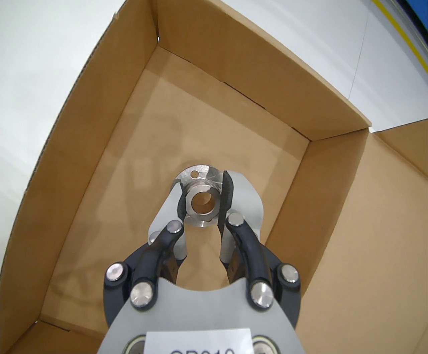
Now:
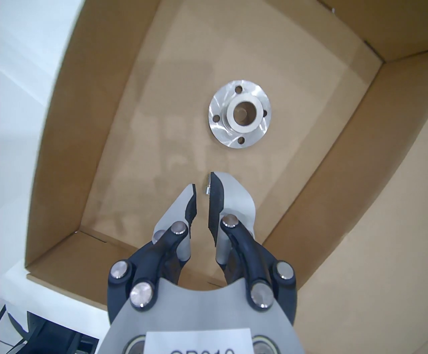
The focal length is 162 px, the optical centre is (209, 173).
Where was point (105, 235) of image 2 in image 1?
[68, 323]
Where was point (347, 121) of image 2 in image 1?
[289, 188]
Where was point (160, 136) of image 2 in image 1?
[127, 218]
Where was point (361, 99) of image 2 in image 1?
[297, 170]
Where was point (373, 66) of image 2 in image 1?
[303, 144]
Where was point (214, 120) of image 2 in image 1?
hidden
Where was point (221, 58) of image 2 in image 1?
[181, 149]
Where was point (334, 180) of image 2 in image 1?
[285, 243]
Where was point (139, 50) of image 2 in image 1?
[107, 146]
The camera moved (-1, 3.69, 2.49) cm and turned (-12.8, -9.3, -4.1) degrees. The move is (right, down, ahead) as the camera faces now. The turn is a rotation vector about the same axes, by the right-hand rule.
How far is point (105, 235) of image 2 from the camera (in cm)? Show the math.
Same point in image 1: (68, 323)
Lens distortion: too large to triangulate
Depth ≈ 18.3 cm
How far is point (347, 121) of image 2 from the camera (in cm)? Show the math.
Same point in image 1: (289, 188)
Lens distortion: too large to triangulate
Depth ≈ 15.3 cm
